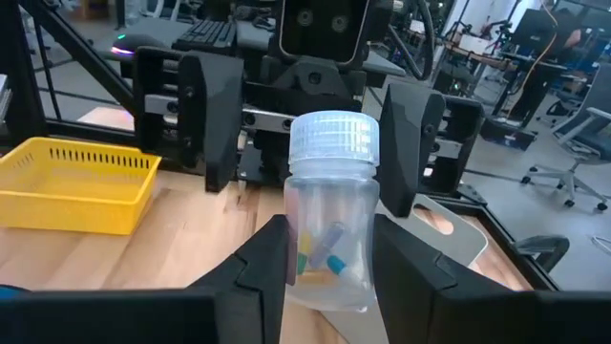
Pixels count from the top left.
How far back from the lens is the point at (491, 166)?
~3127 millimeters.

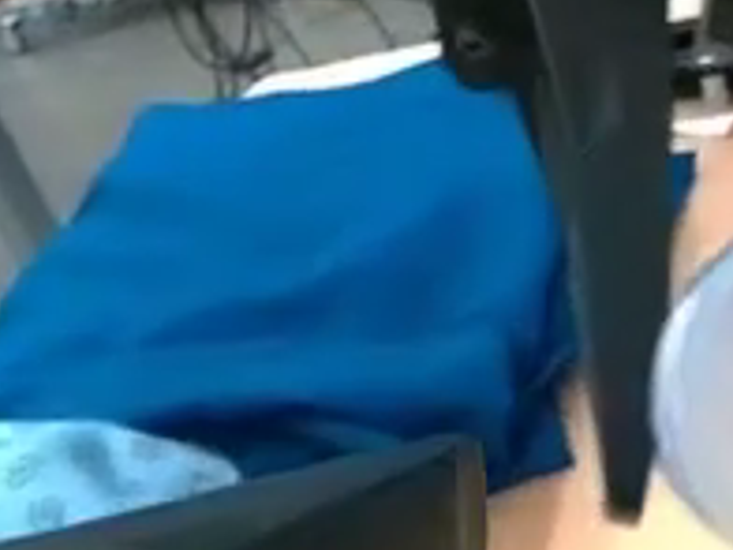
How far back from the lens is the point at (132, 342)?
~471 millimeters.

